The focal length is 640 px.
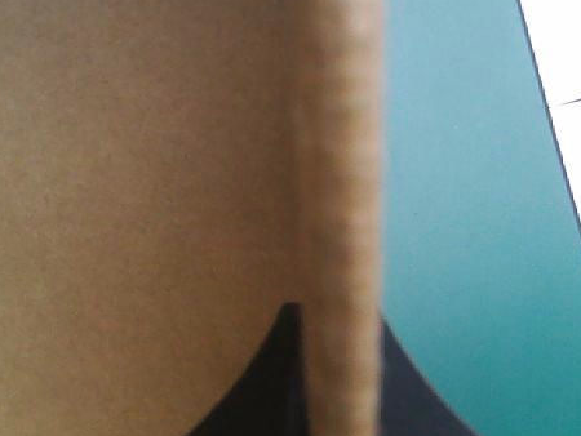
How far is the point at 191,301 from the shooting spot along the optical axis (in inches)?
5.86

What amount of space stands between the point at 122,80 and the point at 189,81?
1.5 centimetres

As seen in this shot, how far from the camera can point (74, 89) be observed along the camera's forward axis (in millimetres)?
141

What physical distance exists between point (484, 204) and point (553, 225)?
3.7cm

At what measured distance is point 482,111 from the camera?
296mm

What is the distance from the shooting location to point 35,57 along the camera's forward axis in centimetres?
14.1

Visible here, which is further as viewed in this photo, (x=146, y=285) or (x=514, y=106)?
(x=514, y=106)

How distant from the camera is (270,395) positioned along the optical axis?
0.287ft

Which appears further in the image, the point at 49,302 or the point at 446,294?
the point at 446,294

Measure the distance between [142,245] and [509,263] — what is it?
0.208 metres

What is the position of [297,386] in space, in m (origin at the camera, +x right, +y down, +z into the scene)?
(0.001, 0.023, 0.090)

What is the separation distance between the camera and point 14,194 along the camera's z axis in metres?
0.150

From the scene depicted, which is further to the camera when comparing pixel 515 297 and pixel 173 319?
pixel 515 297

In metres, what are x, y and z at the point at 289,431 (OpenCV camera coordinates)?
(0.000, 0.026, 0.079)

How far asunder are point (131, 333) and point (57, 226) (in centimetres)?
3.0

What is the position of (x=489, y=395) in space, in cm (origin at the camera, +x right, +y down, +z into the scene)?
(9.5, 8.4, 30.4)

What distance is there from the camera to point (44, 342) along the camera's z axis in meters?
0.160

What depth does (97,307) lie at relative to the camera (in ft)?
0.507

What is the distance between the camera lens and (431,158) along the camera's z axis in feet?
0.959

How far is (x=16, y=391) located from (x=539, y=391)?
0.239 metres

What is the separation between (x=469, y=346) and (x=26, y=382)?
204mm
